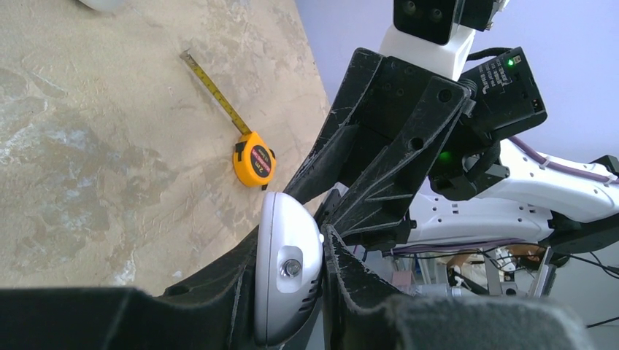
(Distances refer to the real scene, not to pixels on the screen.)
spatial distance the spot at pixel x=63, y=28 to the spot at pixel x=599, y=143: 87.7 cm
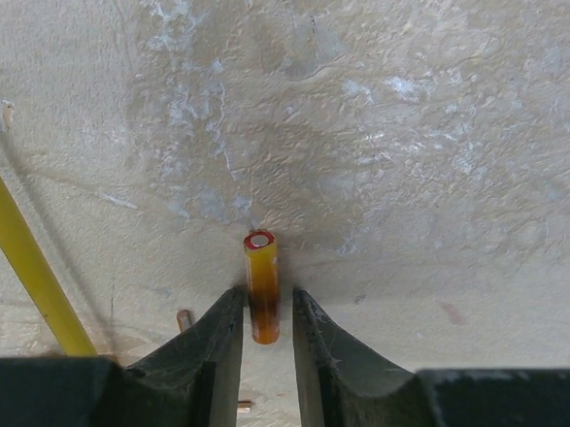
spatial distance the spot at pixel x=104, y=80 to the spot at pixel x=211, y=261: 6.4 cm
